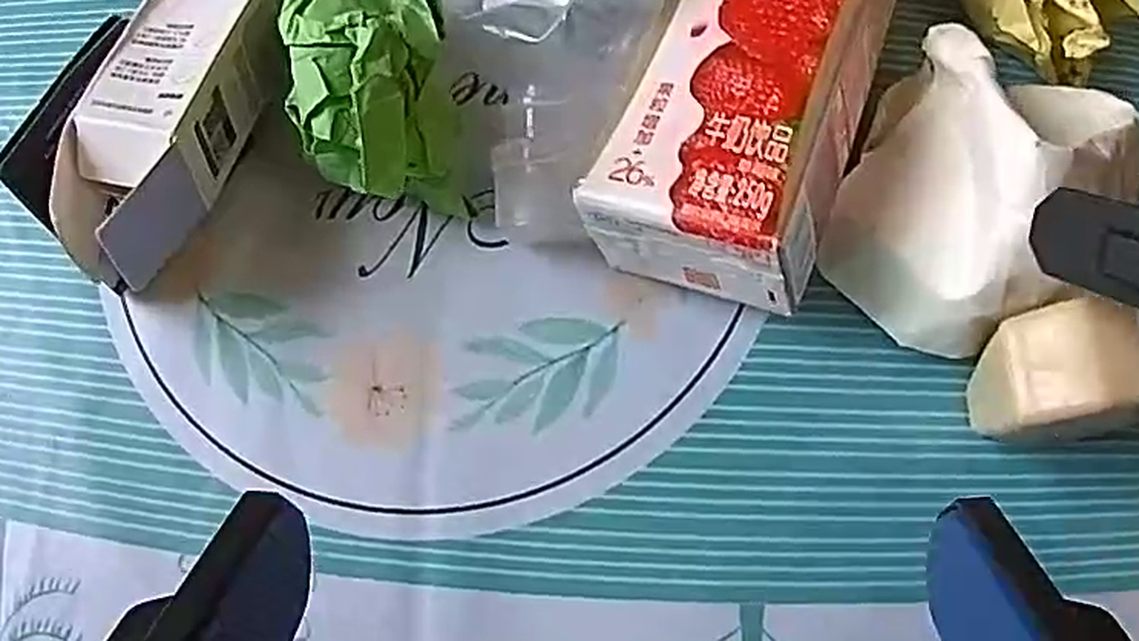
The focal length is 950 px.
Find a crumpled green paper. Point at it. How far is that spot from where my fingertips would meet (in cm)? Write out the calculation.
Where the fingertips would meet: at (613, 517), depth ~ 13.1 cm
Crumpled green paper: at (365, 71), depth ~ 21.2 cm
Forward = object depth - fingertip depth = 21.2 - 13.1 = 8.1 cm
Right of the fingertips ~ -5.8 cm
Down from the fingertips ~ -8.2 cm
Straight-line distance = sqrt(forward**2 + right**2 + down**2) = sqrt(8.1**2 + (-5.8)**2 + (-8.2)**2) = 12.9 cm
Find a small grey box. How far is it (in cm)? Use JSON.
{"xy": [183, 92], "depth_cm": 22.1}
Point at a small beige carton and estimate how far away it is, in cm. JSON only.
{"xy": [1063, 370], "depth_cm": 19.4}
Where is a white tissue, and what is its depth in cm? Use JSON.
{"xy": [958, 183], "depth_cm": 22.6}
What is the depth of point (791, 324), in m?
0.255
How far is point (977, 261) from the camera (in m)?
0.217
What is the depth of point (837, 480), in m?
0.241
